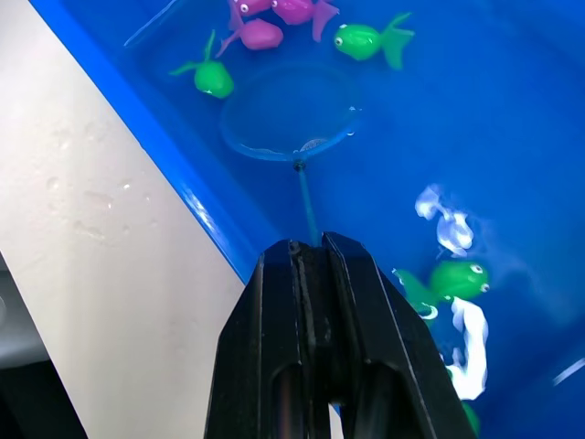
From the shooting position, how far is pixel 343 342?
0.205 feet

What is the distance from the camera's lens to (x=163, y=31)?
7.82 inches

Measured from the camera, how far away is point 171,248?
0.214 meters

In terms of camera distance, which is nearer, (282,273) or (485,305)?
(282,273)

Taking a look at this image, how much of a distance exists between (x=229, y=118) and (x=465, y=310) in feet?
0.459

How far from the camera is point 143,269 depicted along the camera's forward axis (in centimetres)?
21.6

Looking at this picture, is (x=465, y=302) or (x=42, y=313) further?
(x=42, y=313)

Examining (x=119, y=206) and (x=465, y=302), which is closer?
(x=465, y=302)

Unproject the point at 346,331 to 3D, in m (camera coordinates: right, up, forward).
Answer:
(0.009, -0.020, 0.062)

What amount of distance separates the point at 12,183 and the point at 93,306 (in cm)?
11.8

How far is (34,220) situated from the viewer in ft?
0.798

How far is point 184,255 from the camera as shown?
0.211m

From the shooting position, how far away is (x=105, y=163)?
0.239 meters

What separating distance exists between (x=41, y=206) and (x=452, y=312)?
26.4cm

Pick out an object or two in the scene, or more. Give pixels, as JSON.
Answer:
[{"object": "small blue-rimmed round net", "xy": [287, 119]}]

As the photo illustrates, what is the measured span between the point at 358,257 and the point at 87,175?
0.756ft

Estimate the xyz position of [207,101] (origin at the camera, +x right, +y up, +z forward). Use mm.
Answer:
(-45, 60, 187)

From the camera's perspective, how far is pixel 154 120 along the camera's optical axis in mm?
127
